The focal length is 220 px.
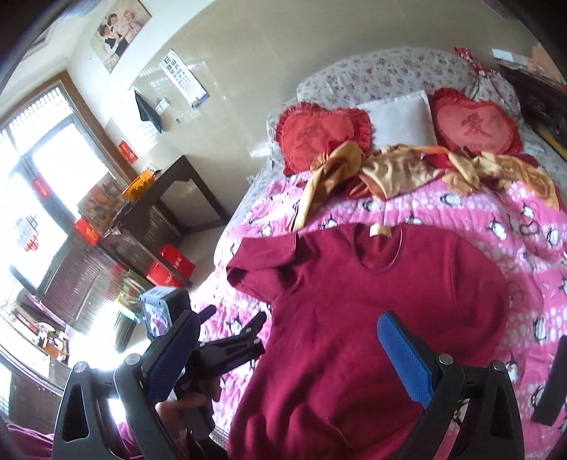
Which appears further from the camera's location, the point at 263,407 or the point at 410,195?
the point at 410,195

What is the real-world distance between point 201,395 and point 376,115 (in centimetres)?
95.0

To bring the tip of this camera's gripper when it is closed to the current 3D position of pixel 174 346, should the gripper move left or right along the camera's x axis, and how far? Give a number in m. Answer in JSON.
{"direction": "left", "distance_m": 0.051}

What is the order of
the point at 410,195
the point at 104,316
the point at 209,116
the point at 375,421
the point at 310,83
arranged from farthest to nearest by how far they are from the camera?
the point at 104,316
the point at 209,116
the point at 310,83
the point at 410,195
the point at 375,421

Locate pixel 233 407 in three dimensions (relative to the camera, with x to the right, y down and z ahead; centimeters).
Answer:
(-10.4, 30.9, 34.4)

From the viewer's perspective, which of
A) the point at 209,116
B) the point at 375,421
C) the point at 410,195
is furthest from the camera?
the point at 209,116

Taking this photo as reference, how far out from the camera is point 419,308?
30.0 centimetres

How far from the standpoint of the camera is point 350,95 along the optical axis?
738 millimetres

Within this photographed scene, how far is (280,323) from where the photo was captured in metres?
0.419

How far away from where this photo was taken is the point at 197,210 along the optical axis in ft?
6.929

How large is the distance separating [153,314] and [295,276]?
319 millimetres

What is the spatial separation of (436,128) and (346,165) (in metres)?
0.563

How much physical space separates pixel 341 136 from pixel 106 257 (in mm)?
2283

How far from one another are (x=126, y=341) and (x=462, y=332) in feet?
8.008

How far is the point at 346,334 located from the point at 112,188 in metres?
2.187

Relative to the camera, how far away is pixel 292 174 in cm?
89.8

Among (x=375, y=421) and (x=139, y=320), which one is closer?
(x=375, y=421)

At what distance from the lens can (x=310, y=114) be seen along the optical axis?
811mm

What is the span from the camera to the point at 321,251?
1.509 ft

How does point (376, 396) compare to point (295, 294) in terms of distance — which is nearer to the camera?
point (376, 396)

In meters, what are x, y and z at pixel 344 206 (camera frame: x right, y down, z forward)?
(0.141, -0.110, 0.505)

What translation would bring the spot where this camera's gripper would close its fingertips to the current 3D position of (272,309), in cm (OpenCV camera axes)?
(-2.8, 8.5, 31.7)

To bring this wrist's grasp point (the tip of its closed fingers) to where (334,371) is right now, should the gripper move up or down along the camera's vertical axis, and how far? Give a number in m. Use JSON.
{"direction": "down", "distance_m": 0.161}

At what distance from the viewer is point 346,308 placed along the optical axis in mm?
379

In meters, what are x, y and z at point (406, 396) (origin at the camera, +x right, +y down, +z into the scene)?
(0.181, 0.215, 0.235)

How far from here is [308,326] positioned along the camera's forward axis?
0.395m

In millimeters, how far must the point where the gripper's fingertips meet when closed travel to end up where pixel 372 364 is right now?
256
